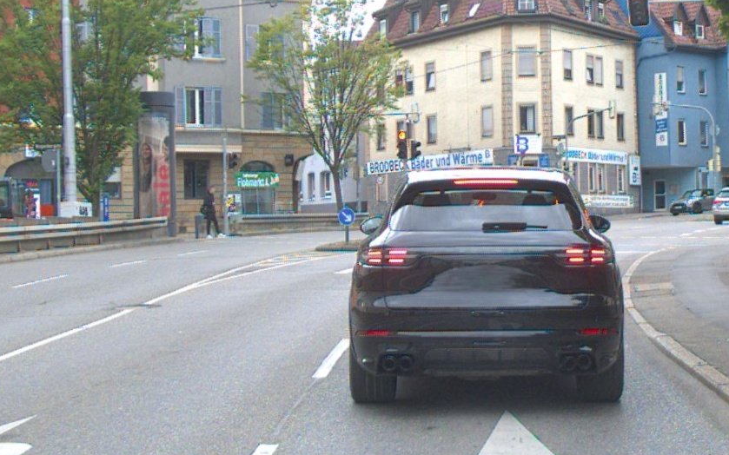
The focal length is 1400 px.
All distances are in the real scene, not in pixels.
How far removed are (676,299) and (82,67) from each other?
29.7m

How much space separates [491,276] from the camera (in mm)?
9231

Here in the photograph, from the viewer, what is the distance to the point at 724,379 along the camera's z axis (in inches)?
416

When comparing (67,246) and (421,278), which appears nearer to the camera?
(421,278)

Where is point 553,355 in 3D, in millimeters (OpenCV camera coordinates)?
(1232, 799, 9114)

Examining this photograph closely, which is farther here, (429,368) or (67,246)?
(67,246)

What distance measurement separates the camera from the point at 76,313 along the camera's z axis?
1884 centimetres

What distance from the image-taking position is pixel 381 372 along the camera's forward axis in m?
9.53

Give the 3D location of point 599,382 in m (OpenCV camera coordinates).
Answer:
(1.64, 1.03, 9.73)

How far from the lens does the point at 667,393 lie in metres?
10.3

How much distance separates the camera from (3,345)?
593 inches

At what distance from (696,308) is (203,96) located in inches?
2271

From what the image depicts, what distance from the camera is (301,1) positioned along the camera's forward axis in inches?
2835

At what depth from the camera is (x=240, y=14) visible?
69.7 metres

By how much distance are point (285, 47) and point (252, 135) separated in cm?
515

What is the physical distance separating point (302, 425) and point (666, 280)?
12239mm

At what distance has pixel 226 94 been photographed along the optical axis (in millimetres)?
68886

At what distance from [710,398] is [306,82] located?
62.9 m

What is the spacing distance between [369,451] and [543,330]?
1.44 m

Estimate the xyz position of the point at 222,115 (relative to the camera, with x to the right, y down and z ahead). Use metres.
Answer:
(-6.88, -5.16, 68.66)
